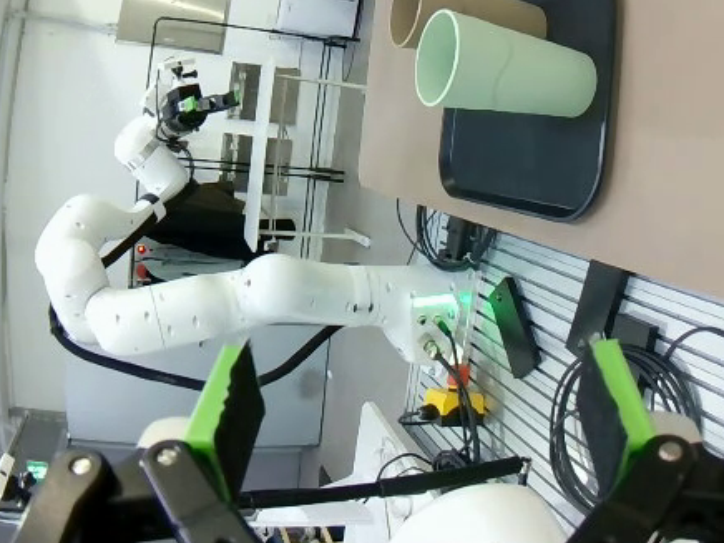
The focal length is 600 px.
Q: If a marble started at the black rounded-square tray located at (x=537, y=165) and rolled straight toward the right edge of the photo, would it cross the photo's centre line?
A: No.
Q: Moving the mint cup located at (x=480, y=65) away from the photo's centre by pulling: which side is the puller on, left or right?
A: Right.
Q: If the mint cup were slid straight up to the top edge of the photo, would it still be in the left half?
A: No.
